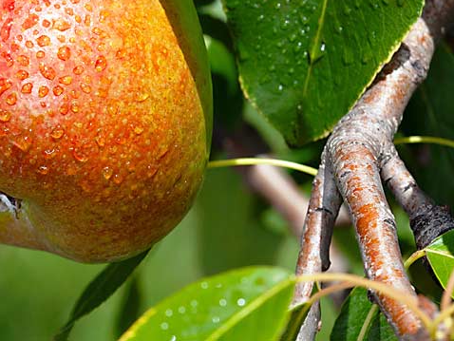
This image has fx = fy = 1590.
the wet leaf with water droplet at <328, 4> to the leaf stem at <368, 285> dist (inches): 3.7
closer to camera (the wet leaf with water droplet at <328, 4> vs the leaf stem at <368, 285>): leaf stem
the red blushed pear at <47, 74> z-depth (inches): 13.5
